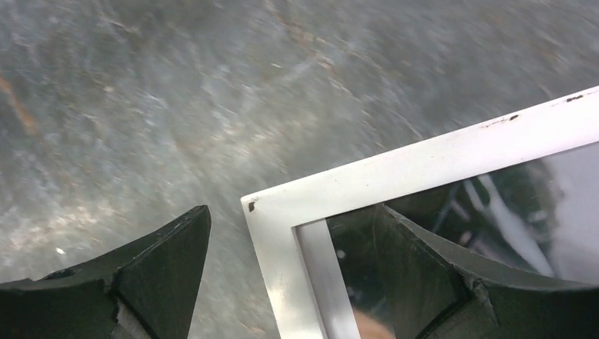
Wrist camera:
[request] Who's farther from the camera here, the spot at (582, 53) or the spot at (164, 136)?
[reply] the spot at (164, 136)
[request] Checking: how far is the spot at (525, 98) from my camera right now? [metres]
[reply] roughly 0.15 m
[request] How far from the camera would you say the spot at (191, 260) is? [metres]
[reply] roughly 0.12 m
